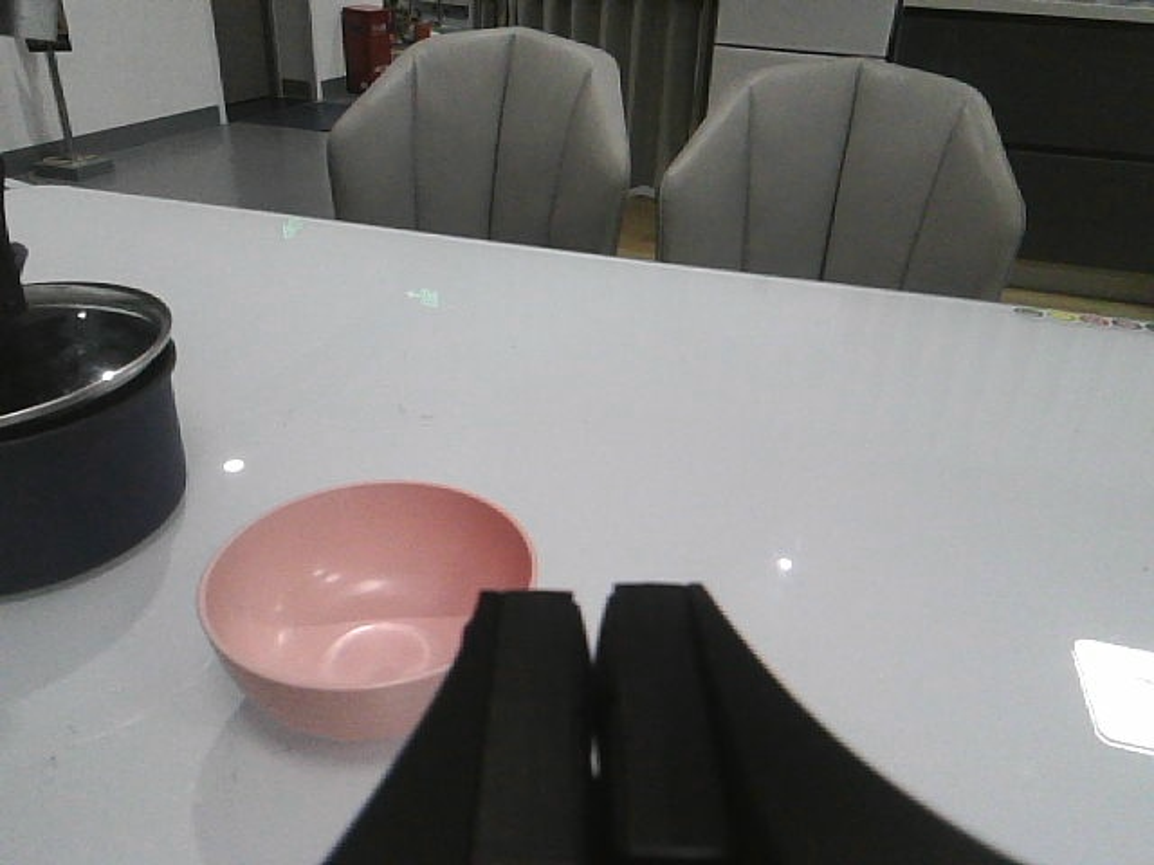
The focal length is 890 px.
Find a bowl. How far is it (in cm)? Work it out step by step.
Location: (338, 604)
Edge pixels: (262, 705), (442, 487)
Size in pixels = √((442 − 262)² + (705 − 487)²) = 283 px
Real size ≈ 13.0 cm
Depth = focal length × real size ÷ size in pixels = 890 × 13.0 ÷ 283 = 40.9 cm
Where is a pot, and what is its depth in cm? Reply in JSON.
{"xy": [91, 431], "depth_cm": 41.2}
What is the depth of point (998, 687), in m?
0.411
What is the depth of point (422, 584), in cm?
42.6
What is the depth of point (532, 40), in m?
1.406
